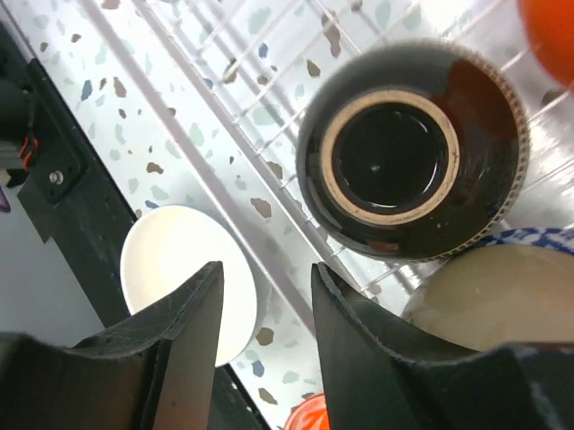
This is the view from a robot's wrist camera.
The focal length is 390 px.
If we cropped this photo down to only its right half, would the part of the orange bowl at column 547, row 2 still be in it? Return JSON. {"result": "yes"}
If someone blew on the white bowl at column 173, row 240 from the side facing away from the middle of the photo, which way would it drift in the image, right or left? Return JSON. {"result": "right"}
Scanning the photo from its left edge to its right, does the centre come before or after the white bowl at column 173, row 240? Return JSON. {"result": "after"}
